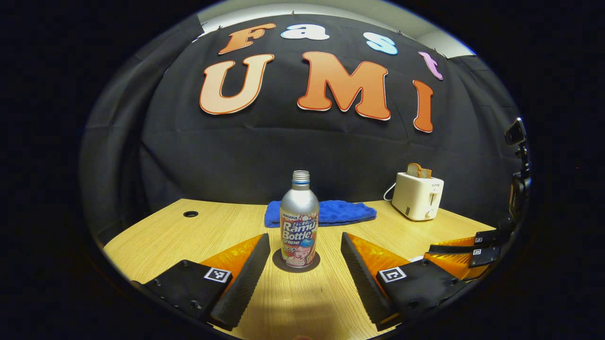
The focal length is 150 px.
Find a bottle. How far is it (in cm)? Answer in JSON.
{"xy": [299, 207], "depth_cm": 19.8}
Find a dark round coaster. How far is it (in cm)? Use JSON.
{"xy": [278, 260], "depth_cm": 23.5}
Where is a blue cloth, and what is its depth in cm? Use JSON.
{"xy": [341, 213], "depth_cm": 42.8}
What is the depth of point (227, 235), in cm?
30.3
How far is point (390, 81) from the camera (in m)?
0.46
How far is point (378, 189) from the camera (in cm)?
56.8
